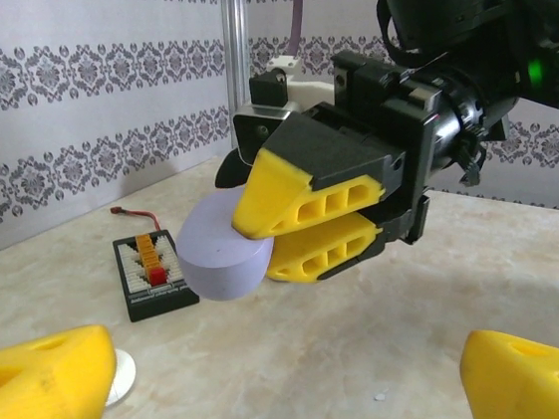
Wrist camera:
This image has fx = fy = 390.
Point (98, 402) and the case at (215, 258) differ in depth, and the closer of them is point (98, 402).
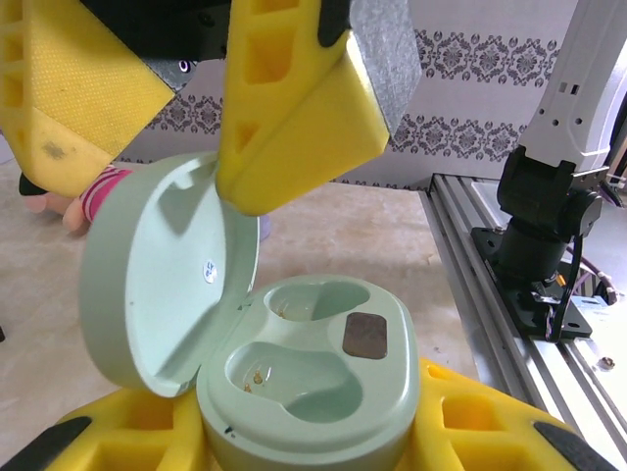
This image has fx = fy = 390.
The charging case at (313, 384) and point (594, 358) differ in depth, and the closer of them is the charging case at (313, 384).
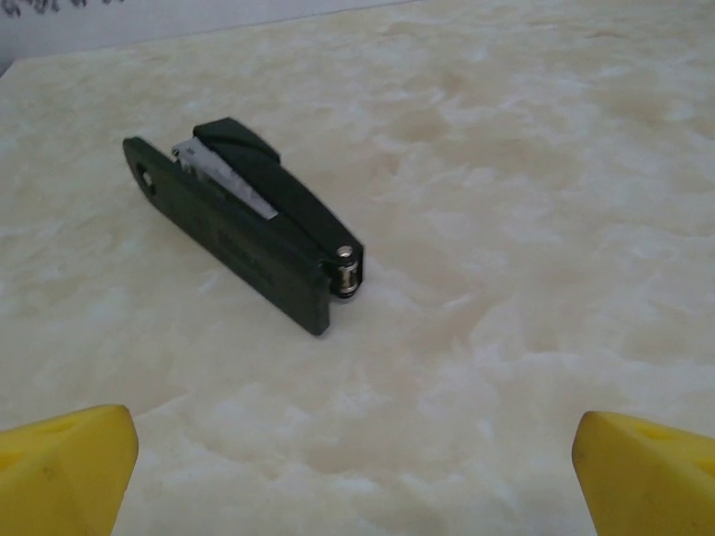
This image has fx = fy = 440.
The black stapler at (240, 218) and point (188, 76) differ in depth, and the closer of them is the black stapler at (240, 218).
